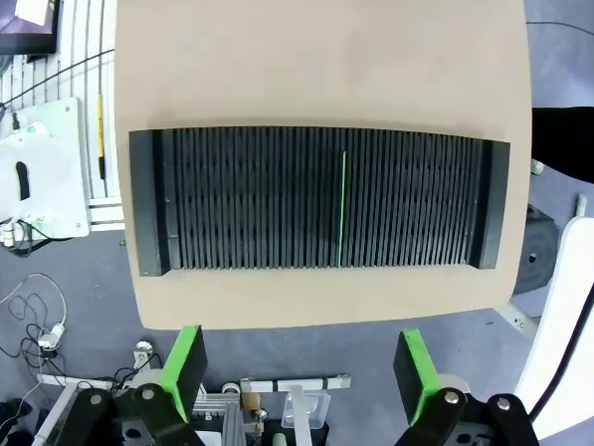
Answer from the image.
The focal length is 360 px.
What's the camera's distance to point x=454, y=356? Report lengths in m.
1.63 m.
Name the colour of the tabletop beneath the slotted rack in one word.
Beige
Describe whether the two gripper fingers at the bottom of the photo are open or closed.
Open, spread wide apart
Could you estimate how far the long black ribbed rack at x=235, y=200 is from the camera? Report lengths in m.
0.43 m.
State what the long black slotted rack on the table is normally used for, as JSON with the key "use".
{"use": "holding thin flat items upright in separate slots"}
